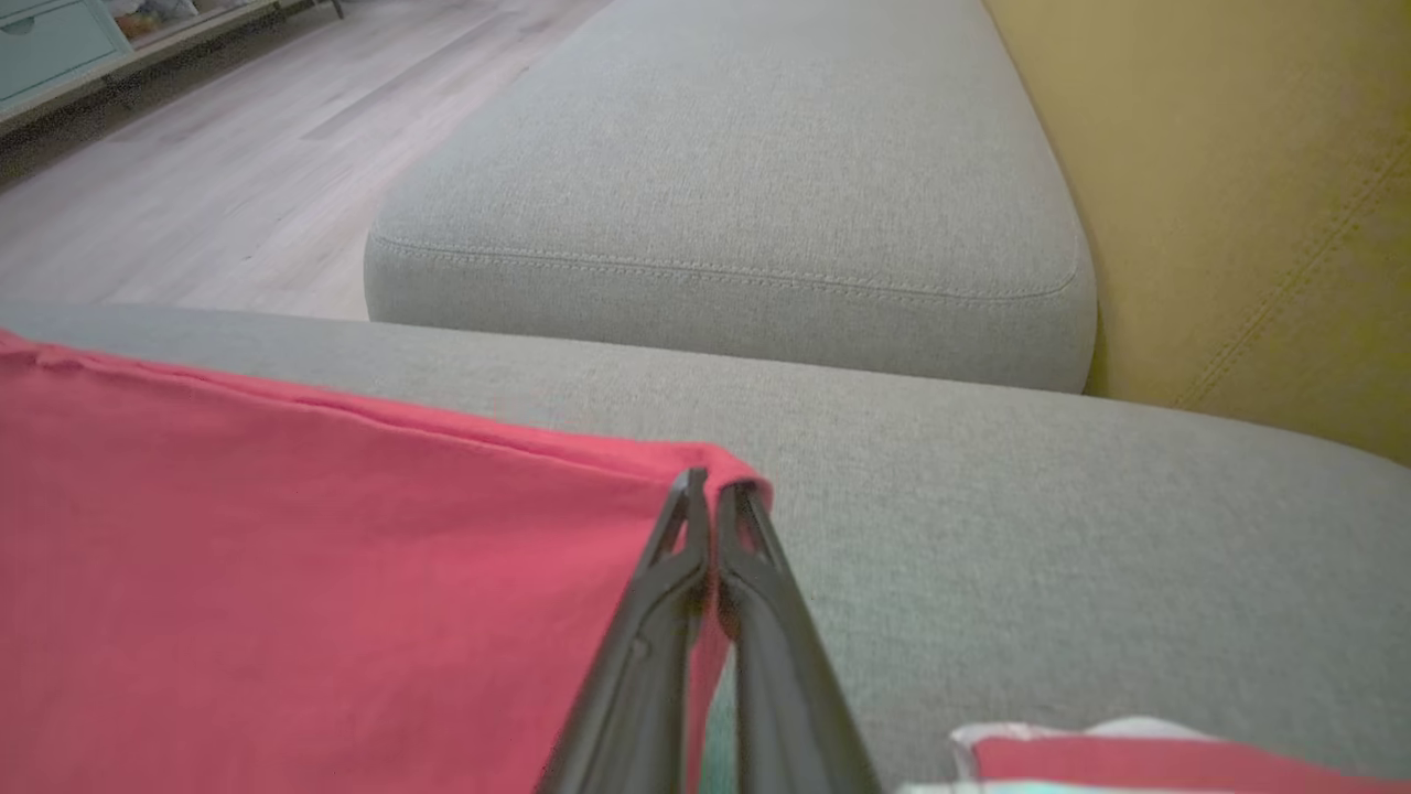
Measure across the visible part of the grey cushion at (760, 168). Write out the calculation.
True span: about 47.9 cm
Opposite edges: (452, 137), (1069, 200)
Span in pixels = sqrt((1069 - 452)^2 + (200 - 137)^2) = 620 px
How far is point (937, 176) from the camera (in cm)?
37.1
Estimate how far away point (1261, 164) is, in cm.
25.8
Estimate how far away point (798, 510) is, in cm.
18.4
